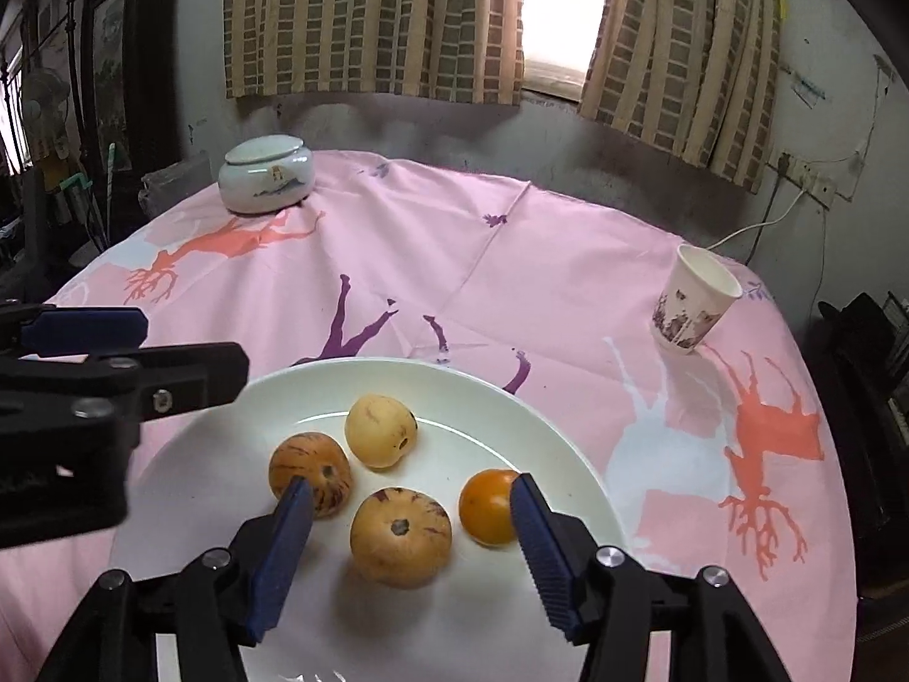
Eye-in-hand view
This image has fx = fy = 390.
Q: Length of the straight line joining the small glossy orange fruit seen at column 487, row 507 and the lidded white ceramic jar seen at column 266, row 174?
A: 44.6 centimetres
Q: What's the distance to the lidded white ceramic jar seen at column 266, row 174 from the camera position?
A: 40.1 centimetres
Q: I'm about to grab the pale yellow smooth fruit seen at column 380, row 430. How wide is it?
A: 3.8 centimetres
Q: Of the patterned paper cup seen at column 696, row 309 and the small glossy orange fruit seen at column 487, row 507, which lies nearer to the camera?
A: The small glossy orange fruit
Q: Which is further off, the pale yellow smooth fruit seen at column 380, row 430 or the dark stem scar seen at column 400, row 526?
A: The pale yellow smooth fruit
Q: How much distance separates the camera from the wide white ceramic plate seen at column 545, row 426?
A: 20.1 centimetres
